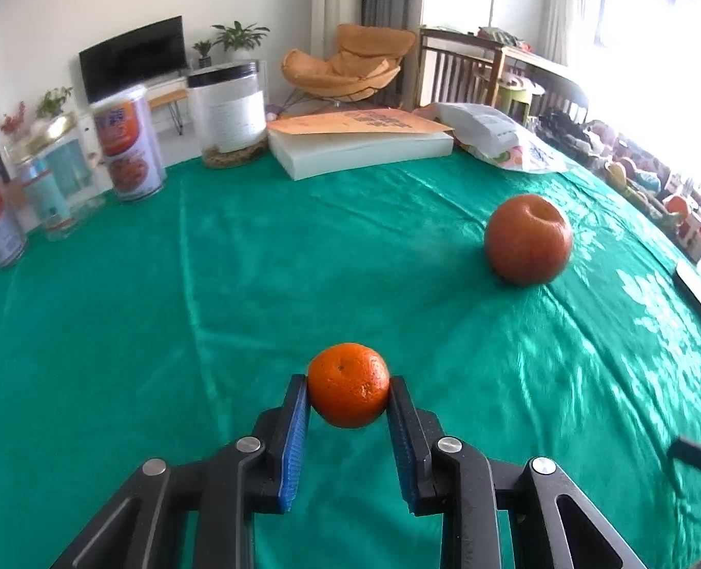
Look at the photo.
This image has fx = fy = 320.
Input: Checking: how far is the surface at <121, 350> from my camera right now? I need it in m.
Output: 0.159 m
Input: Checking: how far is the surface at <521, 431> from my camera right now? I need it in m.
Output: 0.136 m
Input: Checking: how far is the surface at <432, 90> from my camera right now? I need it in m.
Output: 1.862 m
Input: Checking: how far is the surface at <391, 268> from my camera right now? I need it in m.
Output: 0.215 m
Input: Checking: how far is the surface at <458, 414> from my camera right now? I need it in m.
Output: 0.145 m
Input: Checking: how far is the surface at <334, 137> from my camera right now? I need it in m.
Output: 0.313 m
